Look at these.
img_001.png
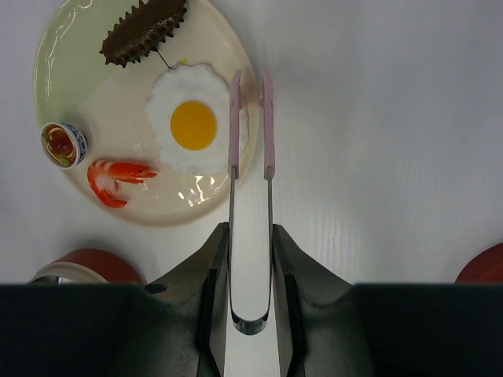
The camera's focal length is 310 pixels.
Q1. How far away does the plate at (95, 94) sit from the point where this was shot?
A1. The camera is 27.1 cm from the plate at (95, 94).

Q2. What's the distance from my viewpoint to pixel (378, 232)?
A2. 26.0 cm or so.

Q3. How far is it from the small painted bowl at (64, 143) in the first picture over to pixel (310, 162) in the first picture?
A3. 21.3 cm or so.

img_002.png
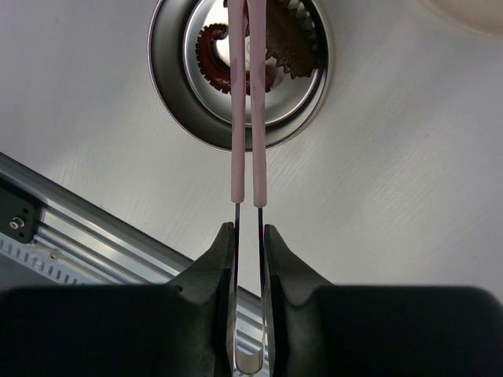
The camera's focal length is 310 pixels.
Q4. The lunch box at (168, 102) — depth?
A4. About 20.1 cm from the camera.

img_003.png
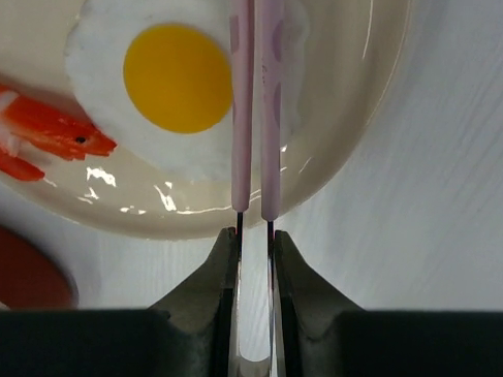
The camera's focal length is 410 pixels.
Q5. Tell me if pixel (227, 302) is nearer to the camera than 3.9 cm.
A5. no

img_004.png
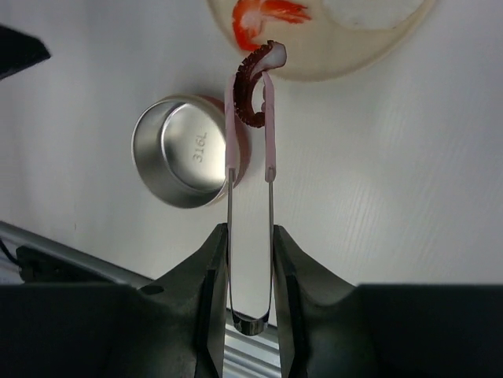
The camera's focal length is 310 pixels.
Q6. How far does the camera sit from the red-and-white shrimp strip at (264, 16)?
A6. Close to 26.6 cm.

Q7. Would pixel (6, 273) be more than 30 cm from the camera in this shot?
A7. yes

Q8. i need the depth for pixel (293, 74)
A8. 28.2 cm or so.

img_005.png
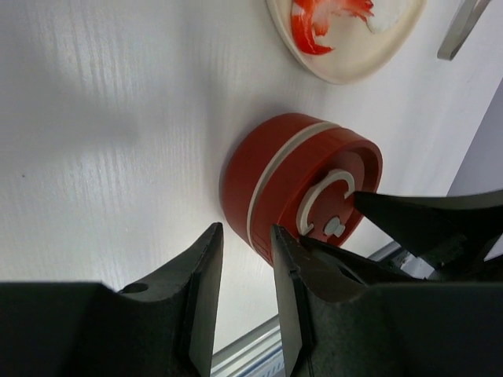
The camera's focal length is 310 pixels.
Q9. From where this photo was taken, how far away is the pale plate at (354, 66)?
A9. The camera is 25.7 cm from the pale plate at (354, 66).

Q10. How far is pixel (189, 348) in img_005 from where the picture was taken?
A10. 7.3 cm.

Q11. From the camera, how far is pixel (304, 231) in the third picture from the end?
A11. I'd estimate 18.9 cm.

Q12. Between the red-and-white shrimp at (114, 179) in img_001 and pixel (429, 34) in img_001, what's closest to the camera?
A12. It's pixel (429, 34) in img_001.

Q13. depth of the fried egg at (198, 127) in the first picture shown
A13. Close to 25.1 cm.

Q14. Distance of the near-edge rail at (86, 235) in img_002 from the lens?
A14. Roughly 34.3 cm from the viewpoint.

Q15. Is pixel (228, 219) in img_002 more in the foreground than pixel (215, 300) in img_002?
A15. no

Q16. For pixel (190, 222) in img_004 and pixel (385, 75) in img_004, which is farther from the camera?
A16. Pixel (190, 222) in img_004 is deeper.

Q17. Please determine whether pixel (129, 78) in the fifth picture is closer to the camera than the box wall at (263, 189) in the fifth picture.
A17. yes

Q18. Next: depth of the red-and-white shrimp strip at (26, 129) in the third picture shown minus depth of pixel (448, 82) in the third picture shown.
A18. Around 2.4 cm deeper.

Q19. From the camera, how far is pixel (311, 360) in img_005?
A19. I'd say 7.0 cm.

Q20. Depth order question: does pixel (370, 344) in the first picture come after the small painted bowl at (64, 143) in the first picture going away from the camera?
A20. no

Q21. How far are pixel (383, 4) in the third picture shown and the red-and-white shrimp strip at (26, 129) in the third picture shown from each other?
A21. About 13.8 cm apart.

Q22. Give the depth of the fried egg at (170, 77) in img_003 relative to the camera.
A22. Somewhere near 14.0 cm.

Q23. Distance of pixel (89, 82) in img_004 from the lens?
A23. It's about 37.1 cm away.

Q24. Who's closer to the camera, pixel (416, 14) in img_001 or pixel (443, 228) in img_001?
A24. Closer: pixel (416, 14) in img_001

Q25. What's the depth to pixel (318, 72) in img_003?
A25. Roughly 13.5 cm.

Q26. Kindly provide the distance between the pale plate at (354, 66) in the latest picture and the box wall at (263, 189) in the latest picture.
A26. It comes to 14.4 cm.

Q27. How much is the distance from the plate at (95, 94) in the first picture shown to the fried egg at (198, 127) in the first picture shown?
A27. 10.3 cm or so.

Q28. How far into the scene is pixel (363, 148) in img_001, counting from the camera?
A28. Roughly 24.3 cm from the viewpoint.

